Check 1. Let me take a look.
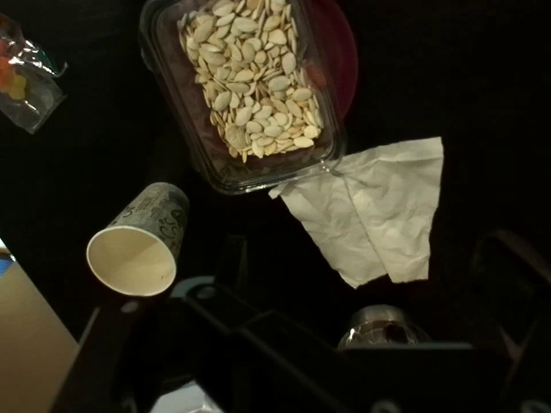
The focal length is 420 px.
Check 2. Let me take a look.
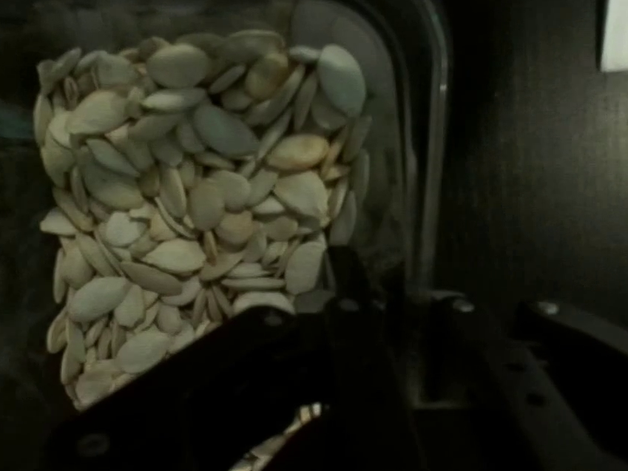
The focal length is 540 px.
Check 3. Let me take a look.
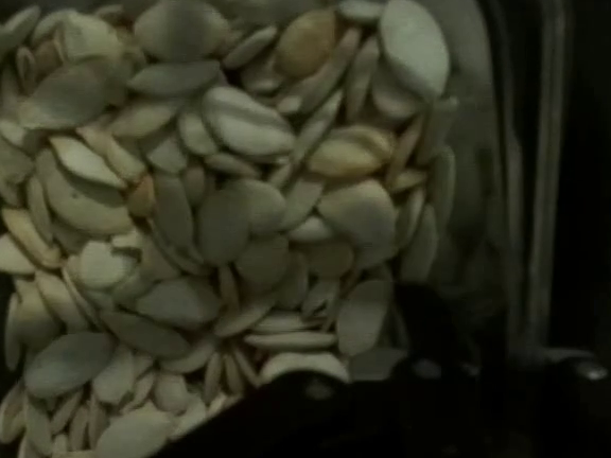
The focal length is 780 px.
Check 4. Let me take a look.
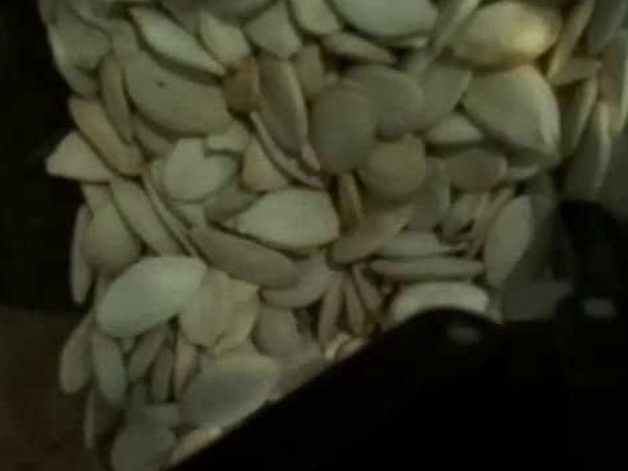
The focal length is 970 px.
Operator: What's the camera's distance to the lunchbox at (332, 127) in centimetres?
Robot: 18.7 centimeters
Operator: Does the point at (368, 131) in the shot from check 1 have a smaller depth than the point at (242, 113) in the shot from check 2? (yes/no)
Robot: No
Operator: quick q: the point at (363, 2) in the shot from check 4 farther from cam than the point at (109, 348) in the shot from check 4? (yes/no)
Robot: No
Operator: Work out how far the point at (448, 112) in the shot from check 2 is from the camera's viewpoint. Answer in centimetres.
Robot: 21.9 centimeters
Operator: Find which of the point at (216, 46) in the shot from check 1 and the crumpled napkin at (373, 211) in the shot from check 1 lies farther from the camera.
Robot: The crumpled napkin at (373, 211) in the shot from check 1
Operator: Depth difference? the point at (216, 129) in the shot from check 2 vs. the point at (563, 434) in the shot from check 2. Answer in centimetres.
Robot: 9.2 centimeters
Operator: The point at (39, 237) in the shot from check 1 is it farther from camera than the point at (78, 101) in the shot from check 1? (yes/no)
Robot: Yes
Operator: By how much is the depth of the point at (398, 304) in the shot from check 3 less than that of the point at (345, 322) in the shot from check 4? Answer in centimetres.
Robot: 3.7 centimeters
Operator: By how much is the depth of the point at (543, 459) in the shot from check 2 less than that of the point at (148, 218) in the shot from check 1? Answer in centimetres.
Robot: 34.3 centimeters
